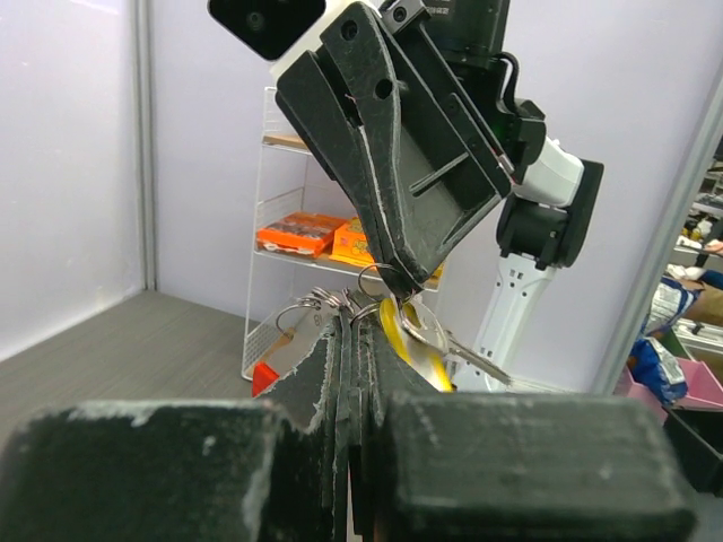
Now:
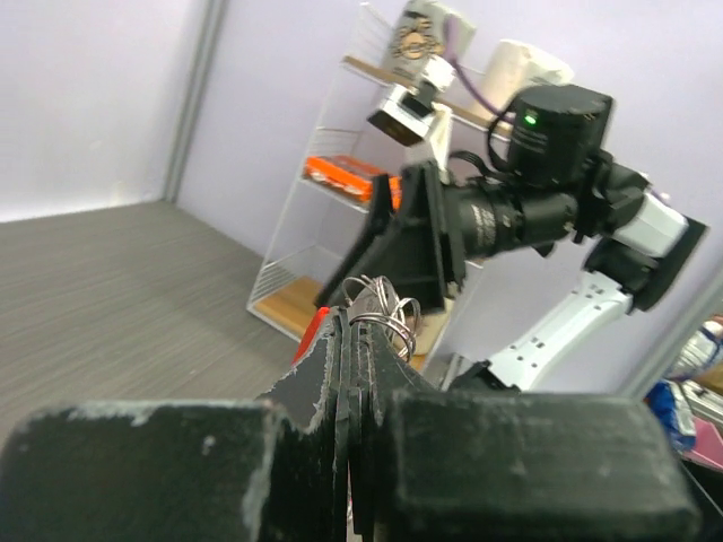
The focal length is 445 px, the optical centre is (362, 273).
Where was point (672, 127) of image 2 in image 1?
[579, 112]
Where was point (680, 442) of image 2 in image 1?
[671, 391]
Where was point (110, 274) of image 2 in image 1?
[110, 382]
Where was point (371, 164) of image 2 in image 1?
[321, 213]
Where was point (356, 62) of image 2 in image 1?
[276, 140]
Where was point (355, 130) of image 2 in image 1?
[297, 187]
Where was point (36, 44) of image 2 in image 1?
out of view
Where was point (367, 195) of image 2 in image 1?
[319, 251]
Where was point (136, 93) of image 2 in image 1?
[92, 205]
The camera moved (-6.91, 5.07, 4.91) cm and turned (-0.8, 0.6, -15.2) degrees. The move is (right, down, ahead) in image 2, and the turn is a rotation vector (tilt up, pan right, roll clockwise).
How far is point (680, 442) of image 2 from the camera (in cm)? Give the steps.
In image 1: (671, 391)
Lens distortion: small
Corrected for the turn = (671, 391) rotated by (0.8, -0.6, 15.2) degrees = (622, 459)
Disparity in x = 622 − 680 = -58 px
Pixels from centre = 622 − 362 = 260 px
Depth = (focal length × move right − pixels from centre × move ahead) / disparity = (445 × (-6.91) − 260 × 4.91) / (-58) = (-3074.95 − 1276.6) / (-58) = -4351.55 / (-58) = 75.0 cm
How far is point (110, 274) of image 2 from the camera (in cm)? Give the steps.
In image 1: (110, 382)
Lens distortion: small
Corrected for the turn = (110, 382) rotated by (0.8, -0.6, 15.2) degrees = (85, 306)
Disparity in y = 306 − 274 = 32 px
Pixels from centre = 306 − 273 = 33 px
Depth = (focal length × move down − pixels from centre × move ahead) / disparity = (445 × 5.07 − 33 × 4.91) / 32 = (2256.15 − 162.03) / 32 = 2094.12 / 32 = 65.4 cm
